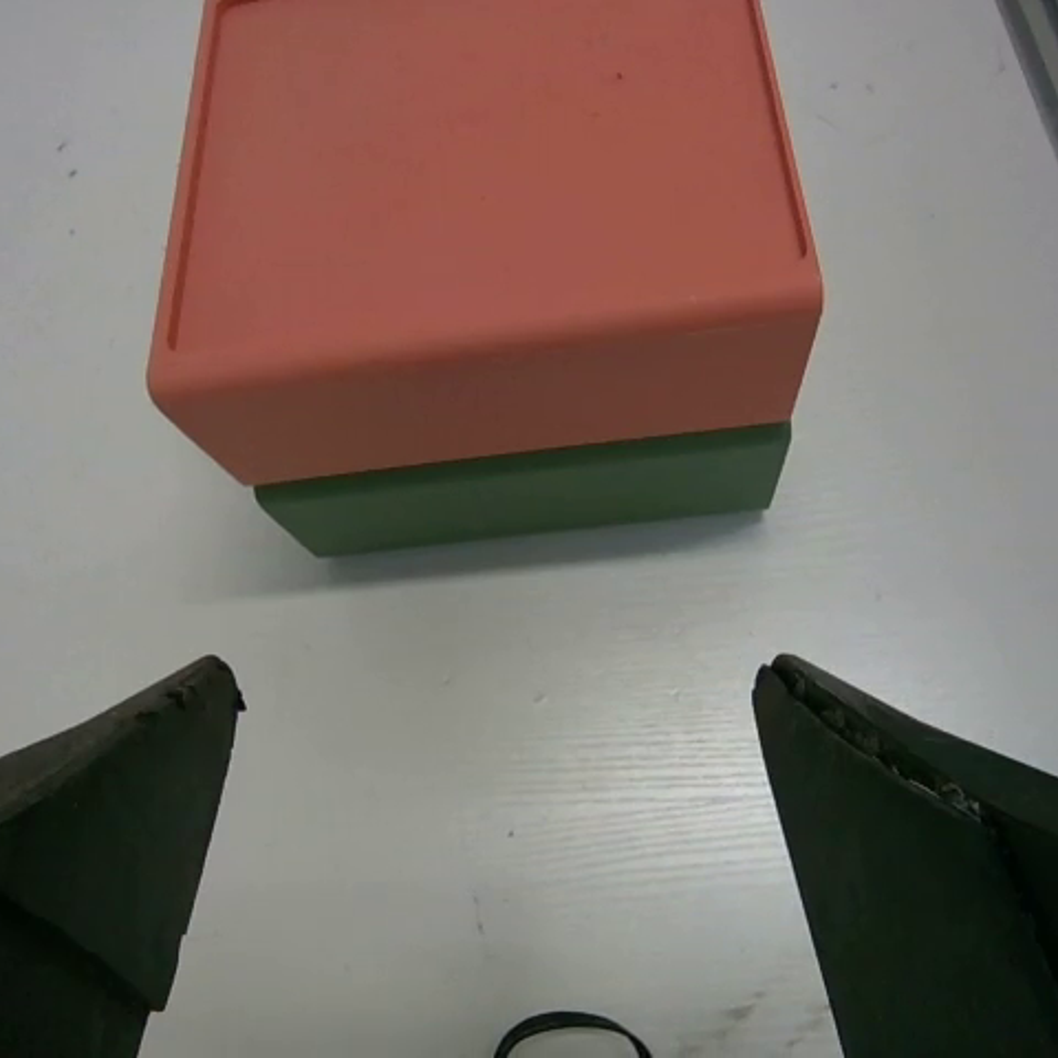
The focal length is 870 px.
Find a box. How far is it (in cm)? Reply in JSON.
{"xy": [483, 221], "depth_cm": 26.2}
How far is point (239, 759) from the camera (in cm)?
35.9
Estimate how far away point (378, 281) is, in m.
0.261
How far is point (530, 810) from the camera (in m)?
0.332
